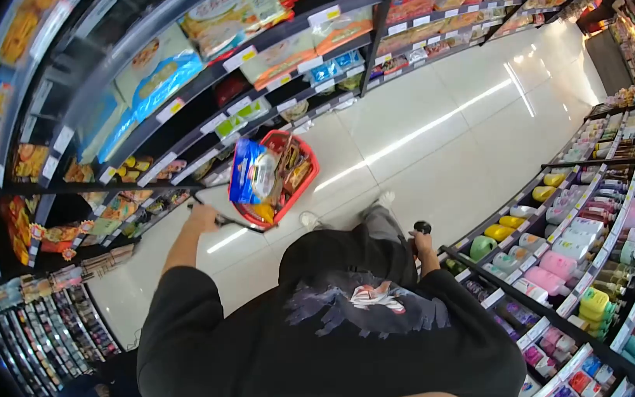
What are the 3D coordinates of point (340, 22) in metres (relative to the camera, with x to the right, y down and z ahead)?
(0.071, -0.585, 0.638)

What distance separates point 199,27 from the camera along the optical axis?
16.85 inches

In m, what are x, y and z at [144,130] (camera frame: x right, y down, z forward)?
(-0.536, -0.203, 0.572)

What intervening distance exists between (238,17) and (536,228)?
1.60 m

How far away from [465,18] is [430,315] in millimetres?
1317

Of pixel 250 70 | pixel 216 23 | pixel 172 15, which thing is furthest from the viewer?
pixel 250 70

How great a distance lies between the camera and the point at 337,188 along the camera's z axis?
58.07 inches

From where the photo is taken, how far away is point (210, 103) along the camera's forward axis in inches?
30.85

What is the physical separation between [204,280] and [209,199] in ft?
3.30

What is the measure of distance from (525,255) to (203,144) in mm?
1621

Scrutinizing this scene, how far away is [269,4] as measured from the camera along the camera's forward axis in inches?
17.53

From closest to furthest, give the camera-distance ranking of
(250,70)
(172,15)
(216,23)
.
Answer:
(172,15), (216,23), (250,70)

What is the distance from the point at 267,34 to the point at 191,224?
20.67 inches

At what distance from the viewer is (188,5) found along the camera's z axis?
28.6cm

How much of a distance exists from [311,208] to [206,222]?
2.850 feet

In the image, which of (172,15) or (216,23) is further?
(216,23)

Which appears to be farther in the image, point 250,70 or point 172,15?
point 250,70

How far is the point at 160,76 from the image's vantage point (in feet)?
1.50

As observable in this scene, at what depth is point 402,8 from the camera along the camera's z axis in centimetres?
62.9

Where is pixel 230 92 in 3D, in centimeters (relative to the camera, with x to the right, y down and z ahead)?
(-32.1, -38.2, 77.0)

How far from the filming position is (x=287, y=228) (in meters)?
1.44

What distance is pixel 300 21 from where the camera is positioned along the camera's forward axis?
511 mm
